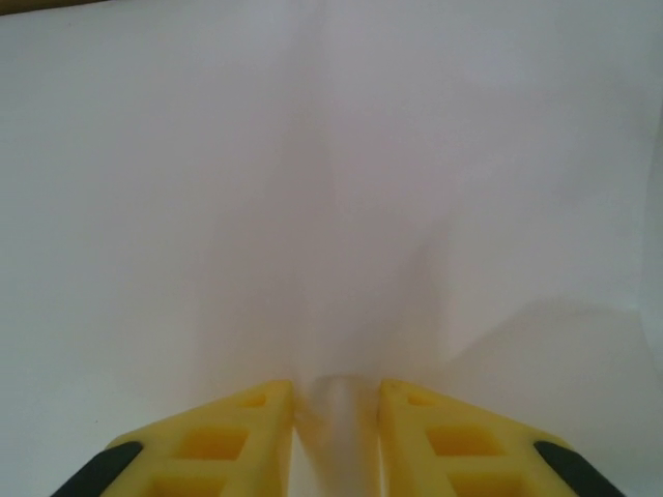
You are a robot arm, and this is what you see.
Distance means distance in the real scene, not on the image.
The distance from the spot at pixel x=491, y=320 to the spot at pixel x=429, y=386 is 2.0 centimetres.
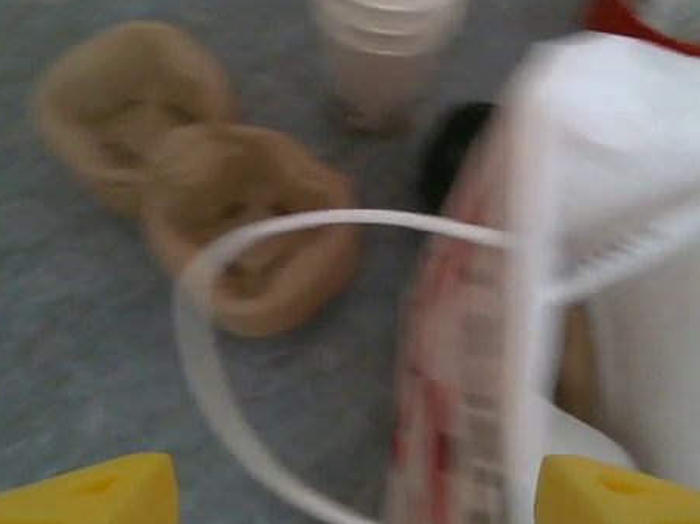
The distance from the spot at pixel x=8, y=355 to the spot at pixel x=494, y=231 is 35.9 centimetres.
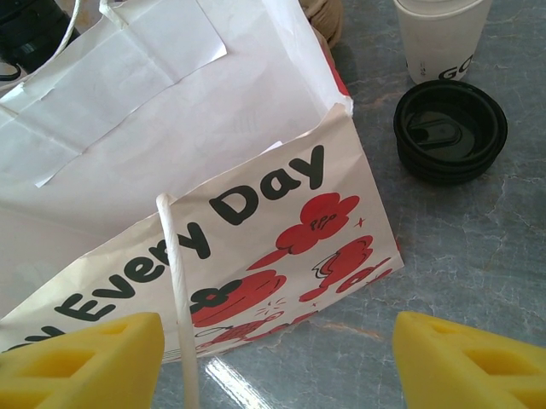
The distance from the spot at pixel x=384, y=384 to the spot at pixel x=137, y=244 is 26.8 centimetres.
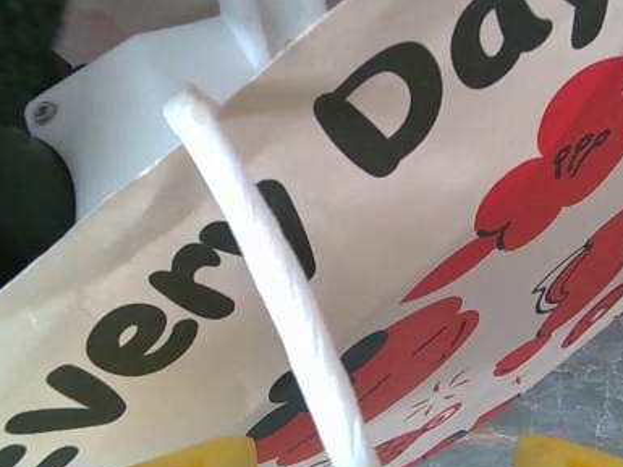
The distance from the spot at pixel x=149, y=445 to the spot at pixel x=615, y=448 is 22.1 centimetres.
